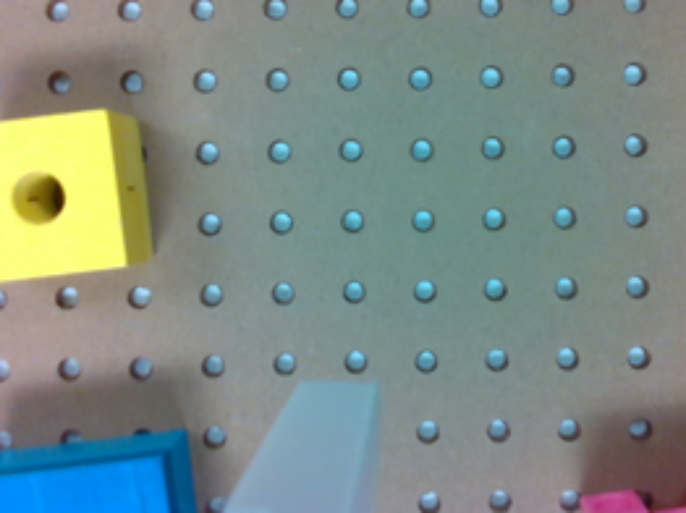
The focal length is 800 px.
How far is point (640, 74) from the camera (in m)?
0.277
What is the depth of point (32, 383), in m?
0.277
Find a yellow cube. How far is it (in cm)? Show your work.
Location: (64, 194)
Opposite edges: (61, 117), (78, 270)
Apparent size = √((78 - 61)² + (270 - 117)²) = 154 px
True size ≈ 4.7 cm
Depth = focal length × true size / apparent size = 800 × 4.7 / 154 = 24.4 cm
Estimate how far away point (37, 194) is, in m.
0.256
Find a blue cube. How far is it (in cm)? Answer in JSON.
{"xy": [92, 477], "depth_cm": 24.9}
